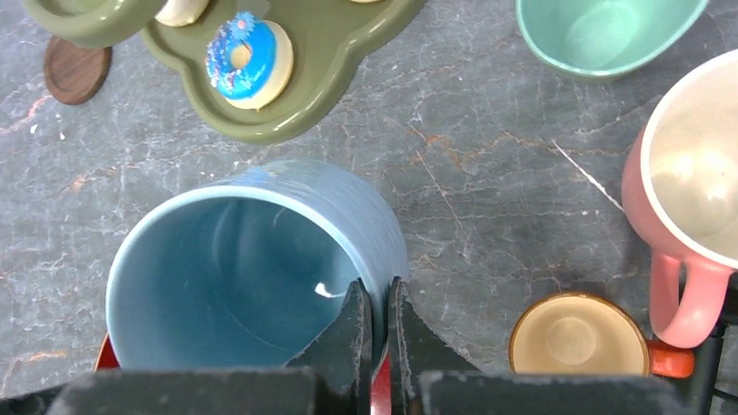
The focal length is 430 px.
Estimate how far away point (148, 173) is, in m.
0.393
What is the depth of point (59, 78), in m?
0.436
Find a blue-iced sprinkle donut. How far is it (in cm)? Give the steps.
Pixel: (244, 32)
Opposite edges: (216, 90), (267, 24)
Apparent span = √((267 − 216)² + (90 − 24)²) = 83 px
True span ≈ 6.2 cm
Distance = focal length × true span / apparent span = 430 × 6.2 / 83 = 32.1 cm
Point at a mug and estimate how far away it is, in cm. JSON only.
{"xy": [719, 170], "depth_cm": 23.4}
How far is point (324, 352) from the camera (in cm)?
8.5
